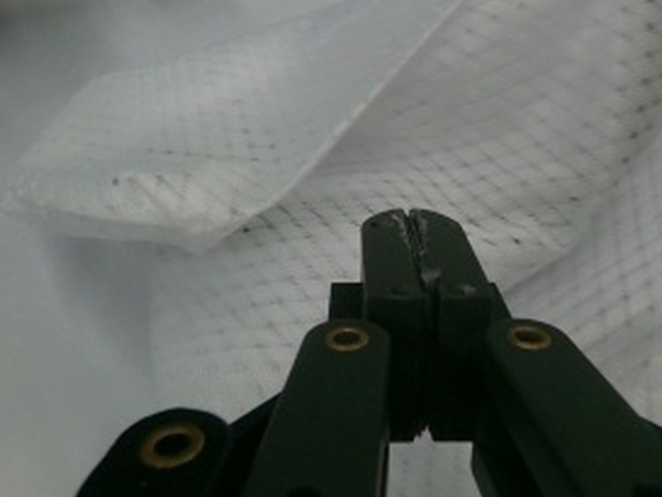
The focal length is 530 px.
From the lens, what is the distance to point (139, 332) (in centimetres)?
17.8

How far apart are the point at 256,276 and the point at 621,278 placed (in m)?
0.11

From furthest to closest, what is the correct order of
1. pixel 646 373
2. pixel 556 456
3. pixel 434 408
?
pixel 646 373, pixel 434 408, pixel 556 456

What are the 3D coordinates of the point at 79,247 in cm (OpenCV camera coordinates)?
(-9.2, -0.1, 20.2)

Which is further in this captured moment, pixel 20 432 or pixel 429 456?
pixel 20 432

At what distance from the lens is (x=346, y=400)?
2.48 inches

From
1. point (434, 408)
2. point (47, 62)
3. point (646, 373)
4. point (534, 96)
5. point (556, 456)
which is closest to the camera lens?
point (556, 456)

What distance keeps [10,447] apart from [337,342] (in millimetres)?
146

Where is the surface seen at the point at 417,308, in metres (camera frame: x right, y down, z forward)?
(0.013, 0.009, 0.079)

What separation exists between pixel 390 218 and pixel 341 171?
7.1 centimetres

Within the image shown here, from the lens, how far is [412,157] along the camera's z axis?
6.75 inches

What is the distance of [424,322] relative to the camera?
0.265ft

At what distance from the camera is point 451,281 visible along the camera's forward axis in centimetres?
8.1

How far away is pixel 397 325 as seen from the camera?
0.08 metres

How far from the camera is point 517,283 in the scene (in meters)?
0.15

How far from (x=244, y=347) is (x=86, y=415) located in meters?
0.06

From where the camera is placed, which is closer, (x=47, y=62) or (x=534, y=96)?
(x=534, y=96)

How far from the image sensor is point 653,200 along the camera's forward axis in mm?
151

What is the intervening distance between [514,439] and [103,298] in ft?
0.52

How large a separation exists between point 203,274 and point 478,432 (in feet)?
0.38

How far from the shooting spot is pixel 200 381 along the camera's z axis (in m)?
0.16

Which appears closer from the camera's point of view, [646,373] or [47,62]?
[646,373]

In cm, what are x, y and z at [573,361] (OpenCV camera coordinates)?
(3.2, 1.5, 6.7)
